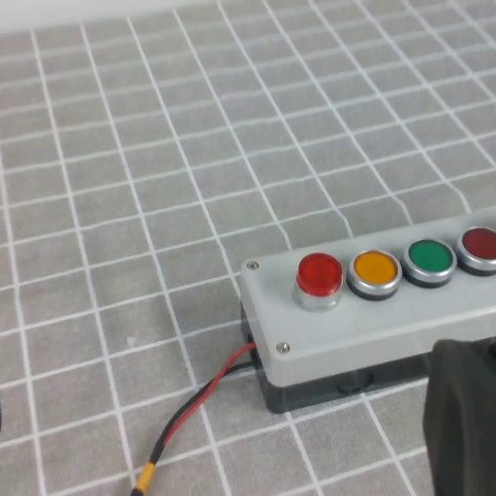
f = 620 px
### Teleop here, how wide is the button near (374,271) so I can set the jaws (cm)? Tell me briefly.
Close to 2.8 cm.

